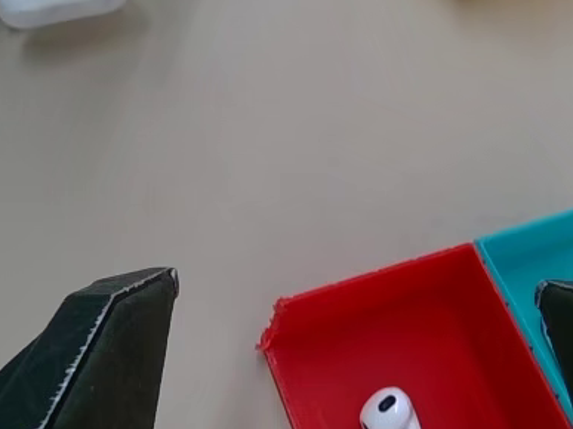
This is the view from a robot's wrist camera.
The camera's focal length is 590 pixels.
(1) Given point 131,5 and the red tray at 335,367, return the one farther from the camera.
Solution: point 131,5
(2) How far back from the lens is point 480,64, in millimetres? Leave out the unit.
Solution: 273
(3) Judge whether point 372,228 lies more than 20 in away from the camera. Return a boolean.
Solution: False
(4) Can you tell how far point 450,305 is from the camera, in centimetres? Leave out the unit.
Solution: 20.3
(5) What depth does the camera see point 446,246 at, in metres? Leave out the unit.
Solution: 0.221
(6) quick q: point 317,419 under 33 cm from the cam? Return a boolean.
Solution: True
